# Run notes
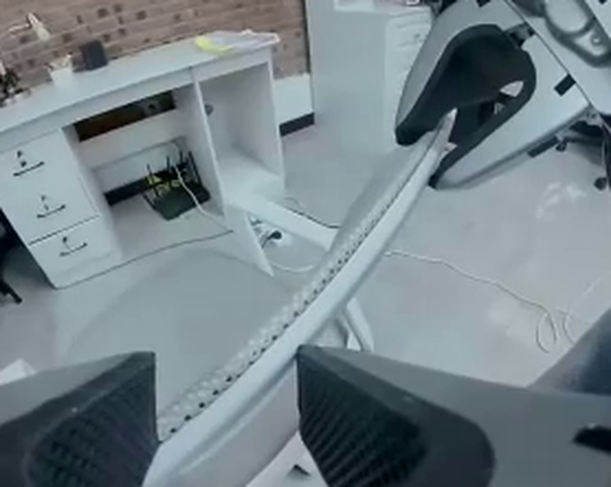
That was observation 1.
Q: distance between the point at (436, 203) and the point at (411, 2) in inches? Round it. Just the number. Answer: 40
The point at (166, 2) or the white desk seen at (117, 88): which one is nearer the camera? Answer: white desk seen at (117, 88)
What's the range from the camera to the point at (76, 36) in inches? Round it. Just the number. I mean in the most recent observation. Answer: 42
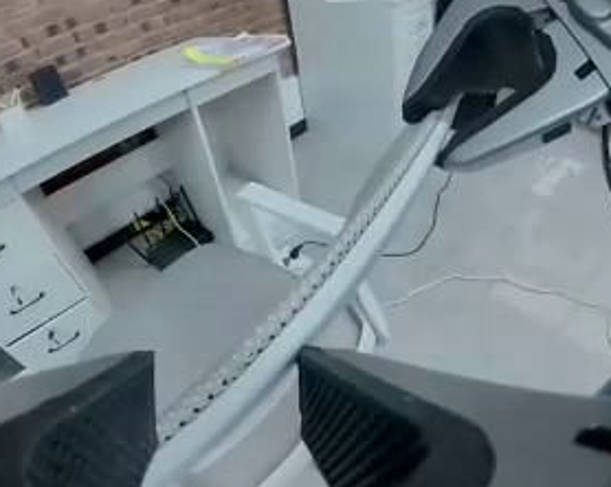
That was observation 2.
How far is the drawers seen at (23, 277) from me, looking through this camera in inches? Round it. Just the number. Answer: 27
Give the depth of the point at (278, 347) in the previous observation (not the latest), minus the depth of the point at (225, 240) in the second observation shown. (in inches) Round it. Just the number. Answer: -47
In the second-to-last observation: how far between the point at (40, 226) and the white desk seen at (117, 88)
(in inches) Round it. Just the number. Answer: 24
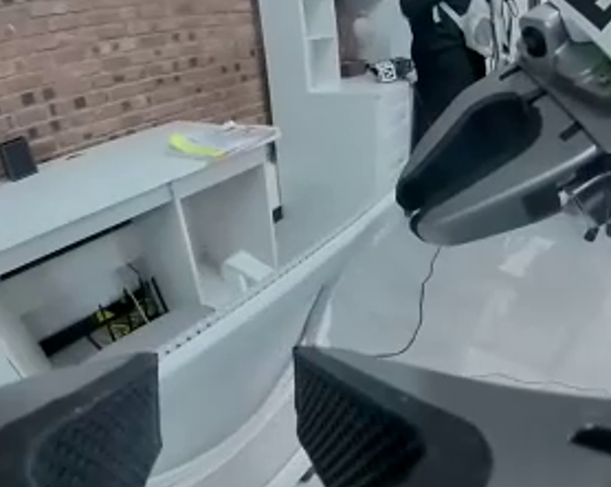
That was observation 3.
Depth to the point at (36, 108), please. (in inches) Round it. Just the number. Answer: 32
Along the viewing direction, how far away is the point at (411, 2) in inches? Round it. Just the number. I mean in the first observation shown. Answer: 57
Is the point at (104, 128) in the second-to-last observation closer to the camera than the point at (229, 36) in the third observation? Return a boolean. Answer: true
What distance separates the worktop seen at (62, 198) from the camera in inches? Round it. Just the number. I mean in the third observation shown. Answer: 25
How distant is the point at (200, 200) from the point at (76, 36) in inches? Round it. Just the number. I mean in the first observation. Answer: 40
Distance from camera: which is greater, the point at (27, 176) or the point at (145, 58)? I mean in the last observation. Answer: point at (145, 58)
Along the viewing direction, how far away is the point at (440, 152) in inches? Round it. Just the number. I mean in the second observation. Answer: 7
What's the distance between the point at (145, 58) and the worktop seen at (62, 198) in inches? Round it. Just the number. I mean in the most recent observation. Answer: 30
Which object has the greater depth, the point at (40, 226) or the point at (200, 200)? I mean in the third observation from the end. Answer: point at (200, 200)
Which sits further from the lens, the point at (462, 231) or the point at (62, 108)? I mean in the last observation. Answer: point at (62, 108)
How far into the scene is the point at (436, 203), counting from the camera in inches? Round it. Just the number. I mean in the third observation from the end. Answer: 60
